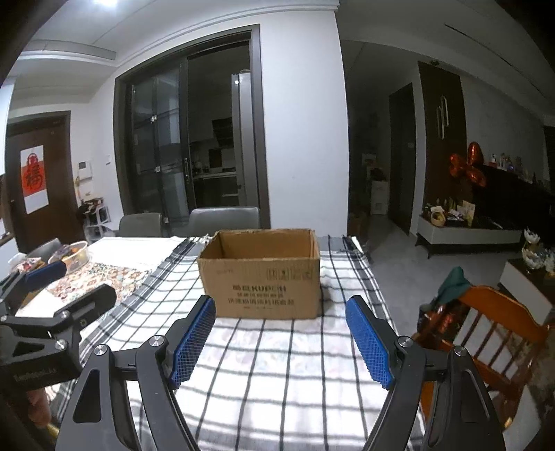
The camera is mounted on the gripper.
<question>When you look at this picture and think about how far things are from the camera, which would you say is nearer, the point at (458, 180) or the box near (262, 274)?
a) the point at (458, 180)
b) the box near (262, 274)</question>
<answer>b</answer>
<question>Please tell me the depth of the point at (375, 341) as seen from the camera.
a) 8.1cm
b) 3.0cm
c) 4.9cm</question>
<answer>a</answer>
<question>Along the camera's depth axis, how much farther is the point at (256, 196) than the point at (277, 61)?
a) 35.7cm
b) 53.3cm
c) 79.6cm</question>
<answer>b</answer>
<question>Find the distance between the point at (351, 338) and the camera.
a) 72.8cm
b) 36.6cm</question>
<answer>b</answer>
<question>please estimate depth for the point at (428, 228)
a) 131.6cm
b) 192.4cm</question>
<answer>b</answer>
